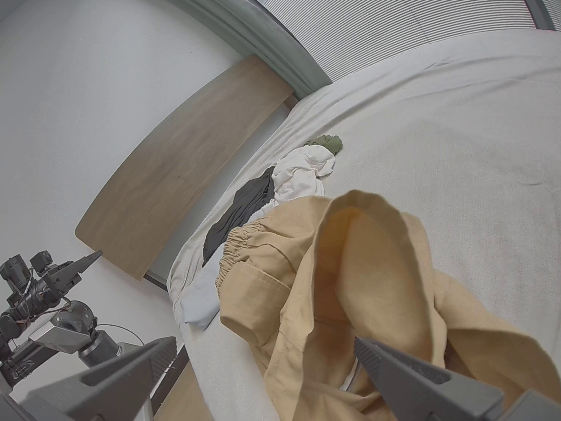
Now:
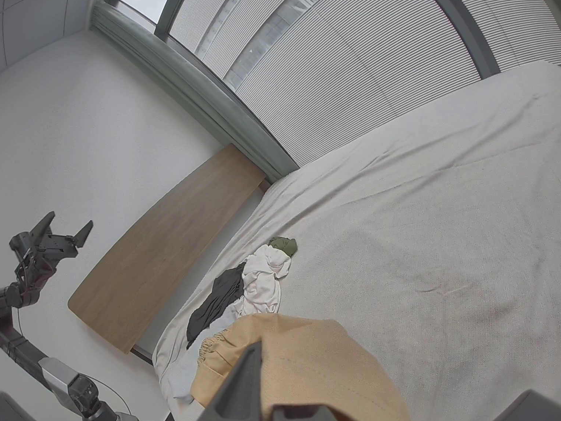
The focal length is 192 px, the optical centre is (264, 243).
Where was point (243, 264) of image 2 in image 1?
[272, 168]
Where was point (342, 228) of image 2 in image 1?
[403, 121]
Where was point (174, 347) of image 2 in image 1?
[190, 269]
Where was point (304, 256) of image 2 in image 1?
[353, 152]
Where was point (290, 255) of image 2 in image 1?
[334, 153]
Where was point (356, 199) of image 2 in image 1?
[416, 96]
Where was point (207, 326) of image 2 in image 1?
[227, 239]
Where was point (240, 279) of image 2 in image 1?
[269, 183]
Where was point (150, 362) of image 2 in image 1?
[164, 287]
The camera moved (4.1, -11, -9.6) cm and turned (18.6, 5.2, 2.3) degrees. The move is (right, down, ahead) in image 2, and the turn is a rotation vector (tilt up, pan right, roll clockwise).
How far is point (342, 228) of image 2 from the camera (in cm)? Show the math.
In image 1: (403, 121)
Lens distortion: too large to triangulate
Depth by eye ≈ 48.3 cm
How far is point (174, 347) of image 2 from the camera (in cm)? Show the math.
In image 1: (190, 269)
Lens distortion: too large to triangulate
Depth by eye ≈ 67.9 cm
